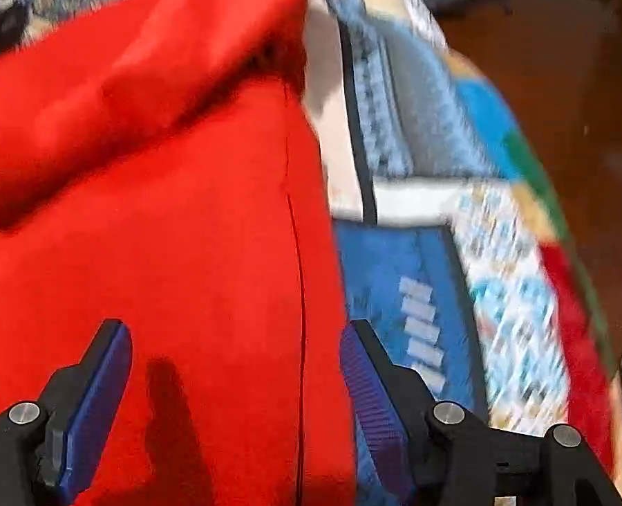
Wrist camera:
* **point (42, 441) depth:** 6.1 centimeters
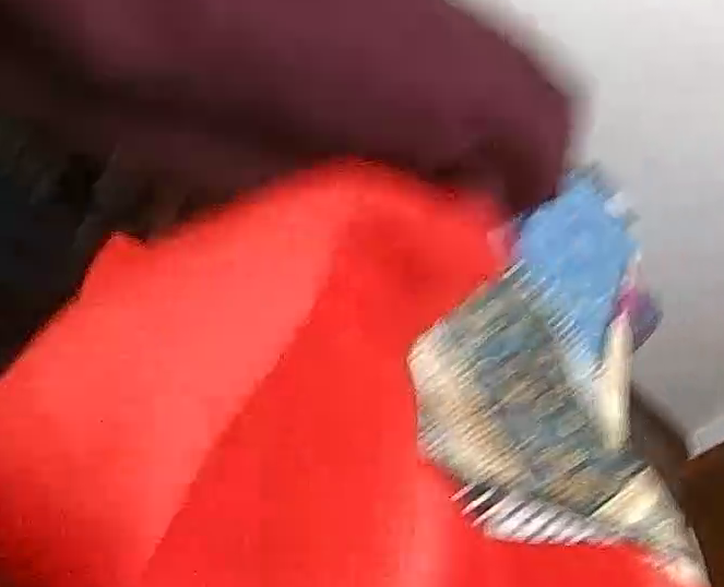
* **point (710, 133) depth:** 143.0 centimeters
